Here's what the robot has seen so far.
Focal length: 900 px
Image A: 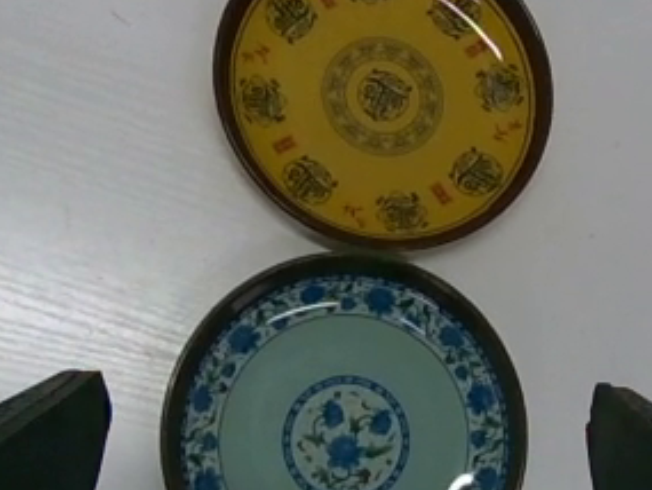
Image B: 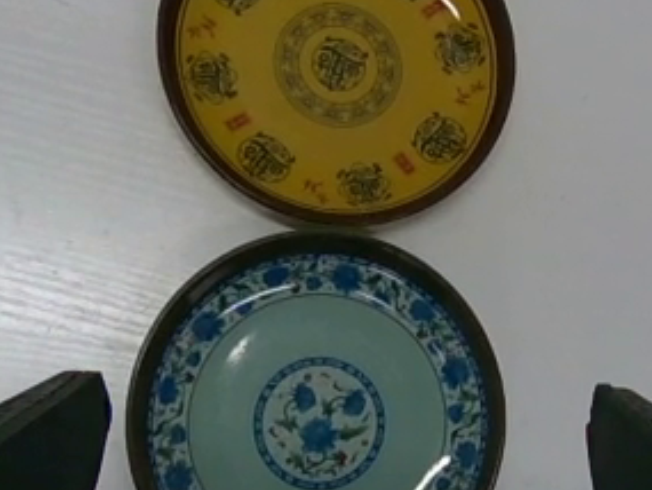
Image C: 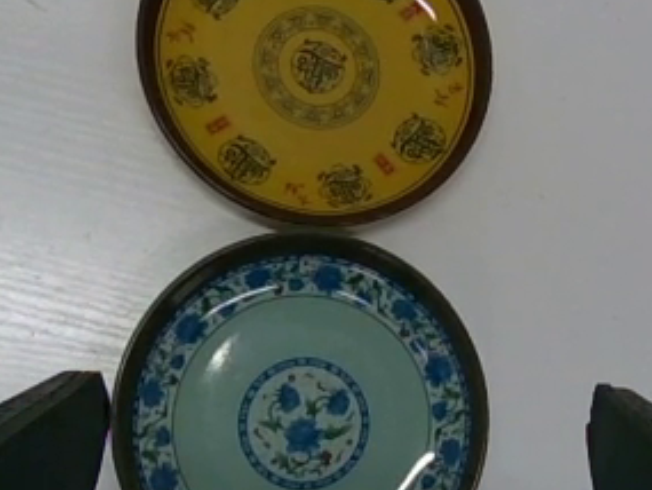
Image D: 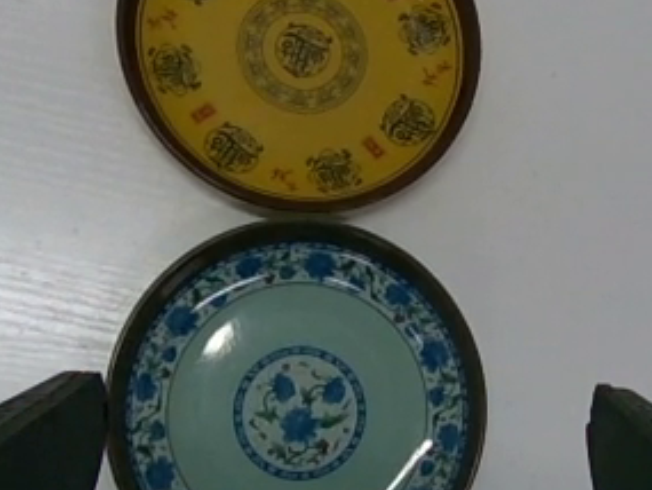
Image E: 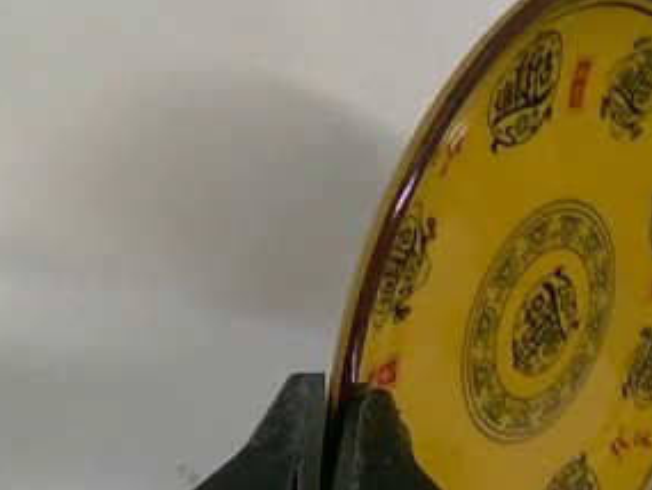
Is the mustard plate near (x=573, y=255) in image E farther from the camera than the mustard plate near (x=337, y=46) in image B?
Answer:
nope
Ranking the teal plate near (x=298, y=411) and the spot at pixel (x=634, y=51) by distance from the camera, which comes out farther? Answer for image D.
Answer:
the spot at pixel (x=634, y=51)
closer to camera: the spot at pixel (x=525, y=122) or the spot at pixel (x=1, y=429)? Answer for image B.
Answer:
the spot at pixel (x=1, y=429)
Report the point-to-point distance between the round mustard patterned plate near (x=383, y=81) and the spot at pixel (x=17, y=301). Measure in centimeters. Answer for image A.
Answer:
roughly 18.1 centimetres
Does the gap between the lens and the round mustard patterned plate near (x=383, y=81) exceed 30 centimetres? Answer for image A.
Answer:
yep
